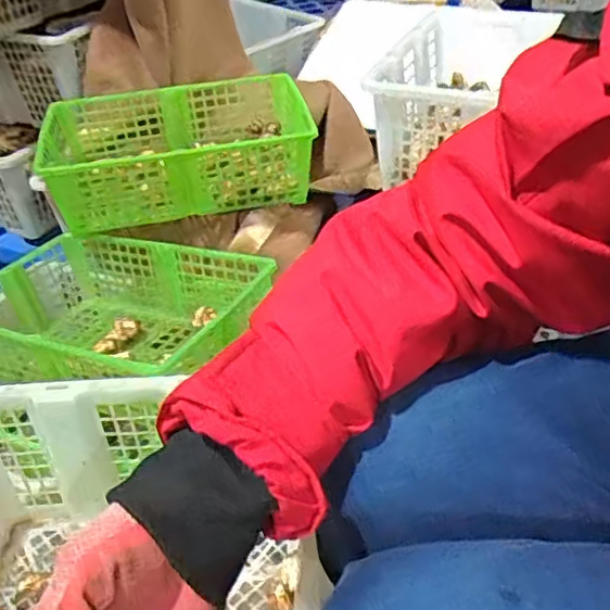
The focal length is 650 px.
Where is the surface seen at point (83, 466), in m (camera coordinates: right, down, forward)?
(-0.206, 0.150, 0.601)

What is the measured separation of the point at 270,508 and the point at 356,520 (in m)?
0.060

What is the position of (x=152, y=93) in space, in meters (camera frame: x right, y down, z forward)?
(-0.212, -0.293, 0.899)

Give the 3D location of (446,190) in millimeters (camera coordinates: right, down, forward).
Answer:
(78, -63, 356)

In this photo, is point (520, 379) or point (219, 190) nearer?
point (520, 379)

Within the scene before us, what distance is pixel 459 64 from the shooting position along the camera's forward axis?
1422 mm

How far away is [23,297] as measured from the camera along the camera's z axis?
0.813 meters

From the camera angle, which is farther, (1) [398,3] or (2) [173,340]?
(1) [398,3]

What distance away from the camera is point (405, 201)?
0.371 m

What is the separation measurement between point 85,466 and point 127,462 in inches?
1.49

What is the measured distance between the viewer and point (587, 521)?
33.7 cm

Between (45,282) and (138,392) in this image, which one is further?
(45,282)

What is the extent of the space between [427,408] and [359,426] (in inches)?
1.71

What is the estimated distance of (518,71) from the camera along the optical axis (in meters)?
0.337

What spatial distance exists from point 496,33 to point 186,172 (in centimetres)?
96.7

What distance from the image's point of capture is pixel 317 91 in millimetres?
1107

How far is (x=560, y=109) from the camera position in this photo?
293mm

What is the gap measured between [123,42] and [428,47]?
45.5 centimetres

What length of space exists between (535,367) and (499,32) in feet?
4.172

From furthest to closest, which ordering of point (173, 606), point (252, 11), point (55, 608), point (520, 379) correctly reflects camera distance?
point (252, 11), point (520, 379), point (173, 606), point (55, 608)

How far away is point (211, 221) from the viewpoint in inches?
33.18

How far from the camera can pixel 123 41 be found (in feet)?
3.195

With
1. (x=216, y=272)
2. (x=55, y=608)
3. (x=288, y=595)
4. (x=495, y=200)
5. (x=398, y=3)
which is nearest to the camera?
(x=55, y=608)
